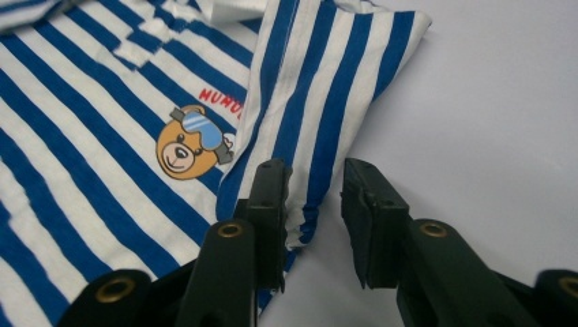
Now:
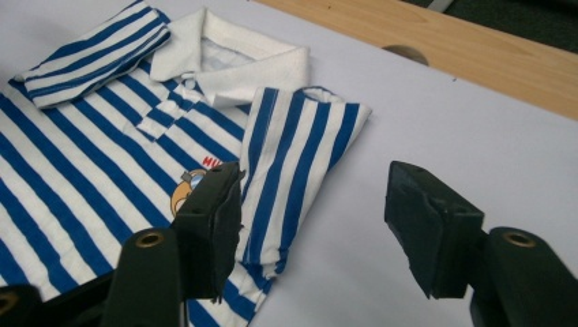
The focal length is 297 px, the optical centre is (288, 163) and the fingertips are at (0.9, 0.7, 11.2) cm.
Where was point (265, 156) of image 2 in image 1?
[282, 83]
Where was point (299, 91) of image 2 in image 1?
[328, 0]
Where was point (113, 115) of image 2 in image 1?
[85, 39]
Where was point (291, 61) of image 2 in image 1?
out of view
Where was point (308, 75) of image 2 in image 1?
out of view
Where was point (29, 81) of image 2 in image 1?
out of view
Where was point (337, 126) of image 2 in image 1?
[384, 43]
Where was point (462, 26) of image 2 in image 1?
out of view
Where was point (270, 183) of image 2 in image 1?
[291, 118]
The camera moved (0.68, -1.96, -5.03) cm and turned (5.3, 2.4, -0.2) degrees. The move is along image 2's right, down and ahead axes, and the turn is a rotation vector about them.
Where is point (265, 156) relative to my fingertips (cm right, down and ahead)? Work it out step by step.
In image 1: (282, 83)
Lens distortion: small
Without the rotation = (282, 83) rotated by (-5.3, -2.4, 0.2) degrees = (270, 112)
Parallax in y = 112 - 156 = -44 px
Pixels from centre = 112 - 163 = -51 px
Depth = (focal length * move down - pixels from centre * move ahead) / parallax = (297 * (-1.96) - (-51) * (-5.03)) / (-44) = (-582.12 - 256.53) / (-44) = -838.65 / (-44) = 19.1 cm
Right of the camera = (x - centre x) * depth / focal length = (265 - 288) * 19.1 / 297 = -1.5 cm
Down from the camera = (y - centre y) * depth / focal length = (156 - 163) * 19.1 / 297 = -0.5 cm
From the fingertips = (right, down, depth) - fingertips = (-1.5, -0.5, 19.1) - (0.9, 0.7, 11.2) = (-2.4, -1.2, 7.9) cm
Would the fingertips close on that exact spot? no
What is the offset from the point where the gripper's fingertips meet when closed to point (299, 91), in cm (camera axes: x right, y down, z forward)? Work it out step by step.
In image 1: (328, 0)
Lens distortion: small
Without the rotation = (328, 0) rotated by (-5.3, -2.4, 0.2) degrees = (314, 35)
Parallax in y = 35 - 91 = -56 px
Pixels from centre = 35 - 163 = -128 px
Depth = (focal length * move down - pixels from centre * move ahead) / parallax = (297 * (-1.96) - (-128) * (-5.03)) / (-56) = (-582.12 - 643.84) / (-56) = -1225.96 / (-56) = 21.9 cm
Right of the camera = (x - centre x) * depth / focal length = (299 - 288) * 21.9 / 297 = 0.8 cm
Down from the camera = (y - centre y) * depth / focal length = (91 - 163) * 21.9 / 297 = -5.3 cm
From the fingertips = (right, down, depth) - fingertips = (0.8, -5.3, 21.9) - (0.9, 0.7, 11.2) = (-0.1, -6.0, 10.7) cm
Would the fingertips close on that exact spot? no
